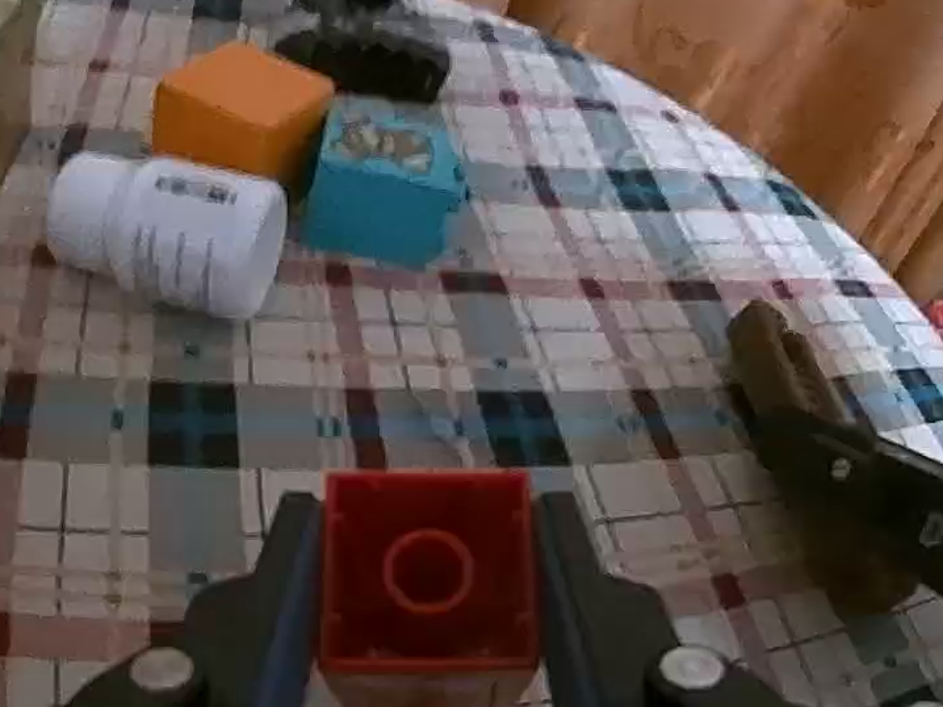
Suppose the gripper picks items starting from the bottom of the frame and working up. Which of the white bottle located at [180, 231] or the orange cube located at [238, 107] does it pick first?
The white bottle

If someone blew on the orange cube located at [238, 107] from the side facing away from the middle of the photo, which way would it drift in the image, right or left?
Right

If the arm slides the blue block located at [384, 196] to the right in the image, does that move it toward or away from the orange cube located at [238, 107]?
Away from

Which should a helper touch first if told to work through the objects from left to right in this photo, the blue block located at [384, 196] or the white bottle located at [180, 231]?
The white bottle

